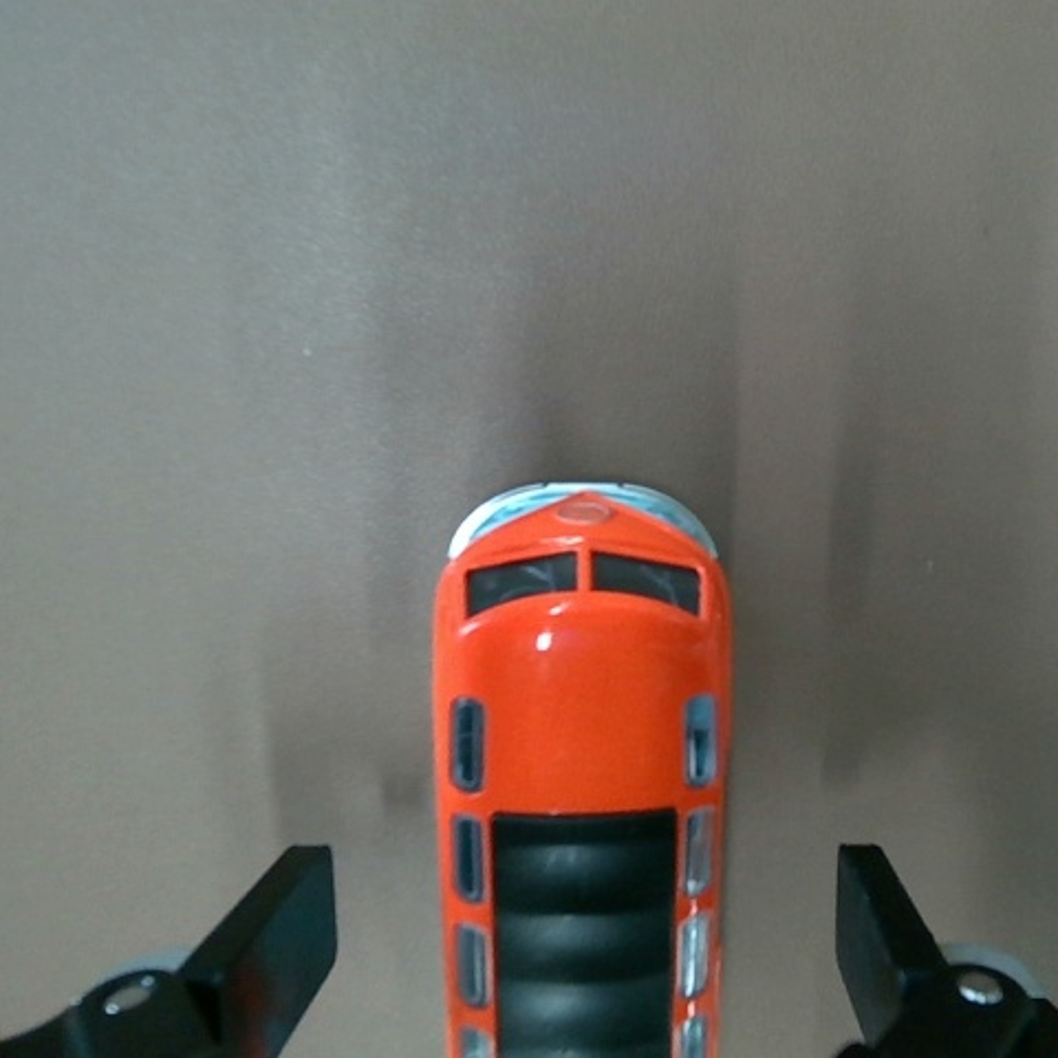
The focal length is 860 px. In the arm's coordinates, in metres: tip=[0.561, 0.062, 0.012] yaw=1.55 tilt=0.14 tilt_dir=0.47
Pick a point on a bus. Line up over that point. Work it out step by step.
Bus: at (587, 706)
Going straight down, the gripper lands at: (588, 861)
Offset right in the picture ~ 0.002 m
Offset up in the picture ~ 0.047 m
Picture right, in the arm's axes = (cos(yaw), sin(yaw)) = (cos(1.55), sin(1.55)) = (0.021, 1.000)
Picture up, in the arm's axes = (-sin(yaw), cos(yaw)) = (-1.000, 0.021)
Move = offset right * picture right + offset up * picture up = 0.002 * (0.021, 1.000) + 0.047 * (-1.000, 0.021) = (-0.047, 0.003) m
Goal = tip + move = (0.561, 0.062) + (-0.047, 0.003) = (0.514, 0.065) m
Distance to move = sqrt((-0.047)**2 + 0.003**2) = 0.047 m
Lined up before the move (within 0.02 m)? 0.047 >= 0.02, so no
